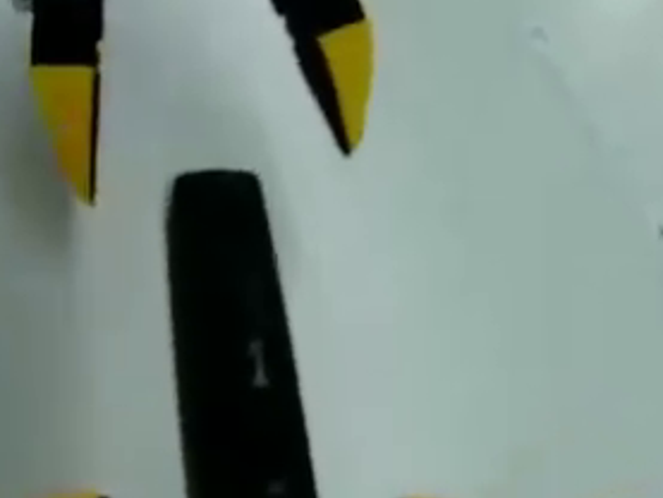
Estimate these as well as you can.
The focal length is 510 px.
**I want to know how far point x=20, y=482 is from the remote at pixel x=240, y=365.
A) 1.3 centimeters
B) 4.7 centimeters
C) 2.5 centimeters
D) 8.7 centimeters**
D

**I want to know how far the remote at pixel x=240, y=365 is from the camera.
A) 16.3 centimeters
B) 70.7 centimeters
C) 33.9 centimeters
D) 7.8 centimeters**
A

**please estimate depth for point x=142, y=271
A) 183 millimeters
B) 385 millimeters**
A

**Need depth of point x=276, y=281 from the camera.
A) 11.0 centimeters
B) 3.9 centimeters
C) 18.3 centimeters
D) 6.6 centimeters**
C

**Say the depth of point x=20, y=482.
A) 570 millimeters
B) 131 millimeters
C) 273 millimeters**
B

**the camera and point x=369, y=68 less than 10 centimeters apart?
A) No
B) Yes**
A

